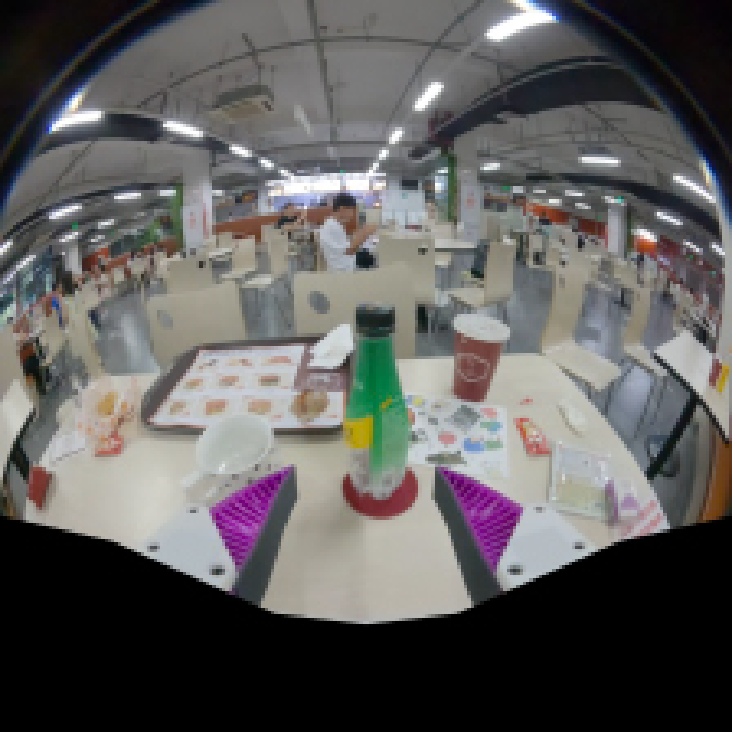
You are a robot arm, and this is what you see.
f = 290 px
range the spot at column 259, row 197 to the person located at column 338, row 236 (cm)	561.6
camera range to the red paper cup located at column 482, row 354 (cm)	38.2
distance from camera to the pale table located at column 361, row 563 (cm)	22.8
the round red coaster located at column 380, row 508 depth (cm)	28.1
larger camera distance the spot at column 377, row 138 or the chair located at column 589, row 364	spot at column 377, row 138
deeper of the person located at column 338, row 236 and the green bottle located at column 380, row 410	person
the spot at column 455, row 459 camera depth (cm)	34.2
